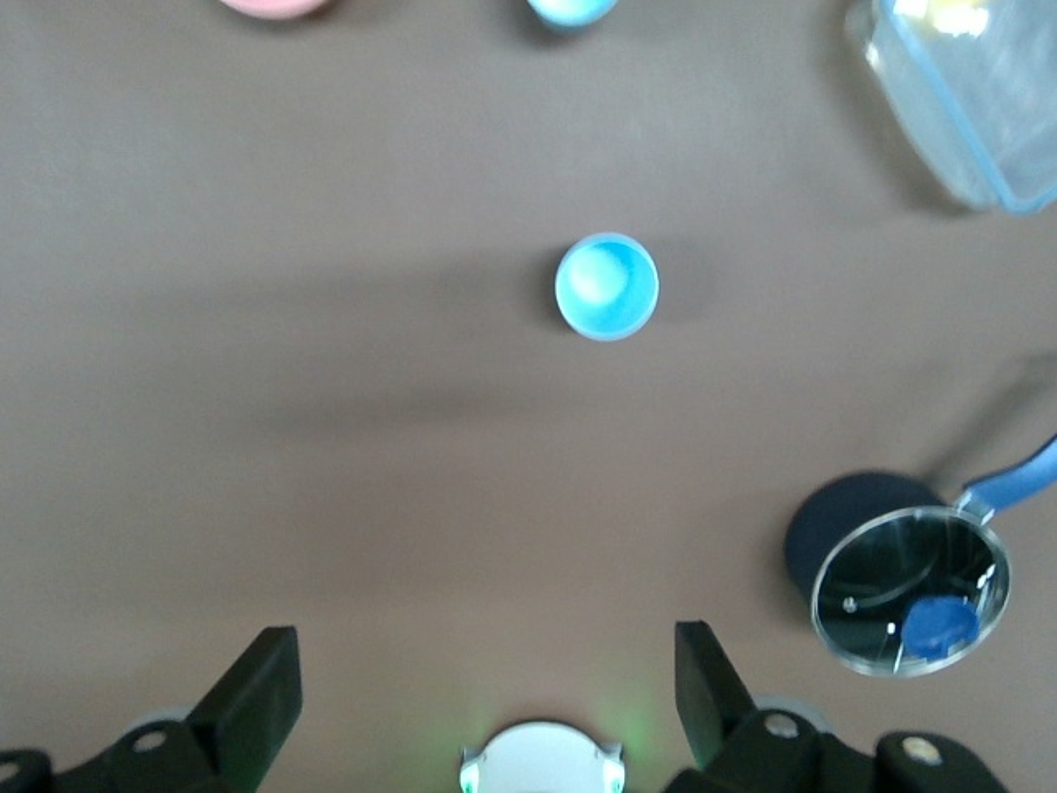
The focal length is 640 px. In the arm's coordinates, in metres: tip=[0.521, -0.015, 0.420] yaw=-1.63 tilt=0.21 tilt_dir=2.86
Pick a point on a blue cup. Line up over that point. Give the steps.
Blue cup: at (606, 284)
Where the gripper would land: (536, 315)
Offset right in the picture ≈ 0.060 m
Offset up in the picture ≈ 0.029 m
Picture right, in the arm's axes = (cos(yaw), sin(yaw)) = (cos(-1.63), sin(-1.63)) = (-0.059, -0.998)
Picture up, in the arm's axes = (-sin(yaw), cos(yaw)) = (0.998, -0.059)
Move = offset right × picture right + offset up × picture up = 0.060 × (-0.059, -0.998) + 0.029 × (0.998, -0.059) = (0.025, -0.062) m
Target = tip + move = (0.521, -0.015) + (0.025, -0.062) = (0.546, -0.077) m
Distance to move = √(0.025² + (-0.062)²) = 0.067 m
Lined up before moving (within 0.02 m)? 0.067 ≥ 0.02, so no
